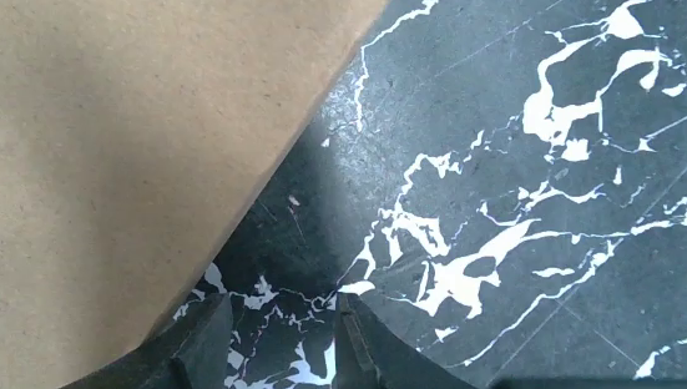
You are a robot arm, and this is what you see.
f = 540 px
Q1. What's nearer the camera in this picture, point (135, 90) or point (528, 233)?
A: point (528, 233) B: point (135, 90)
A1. B

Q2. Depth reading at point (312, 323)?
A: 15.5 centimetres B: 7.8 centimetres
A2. A

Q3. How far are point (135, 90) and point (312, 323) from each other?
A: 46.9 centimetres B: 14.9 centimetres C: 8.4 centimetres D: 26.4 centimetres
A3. C

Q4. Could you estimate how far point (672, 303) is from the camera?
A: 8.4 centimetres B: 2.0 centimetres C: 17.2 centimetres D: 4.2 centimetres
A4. C

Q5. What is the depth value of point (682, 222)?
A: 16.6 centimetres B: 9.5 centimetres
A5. A

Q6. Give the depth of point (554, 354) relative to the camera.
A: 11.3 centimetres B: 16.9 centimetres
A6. B

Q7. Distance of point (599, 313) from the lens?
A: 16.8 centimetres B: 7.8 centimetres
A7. A

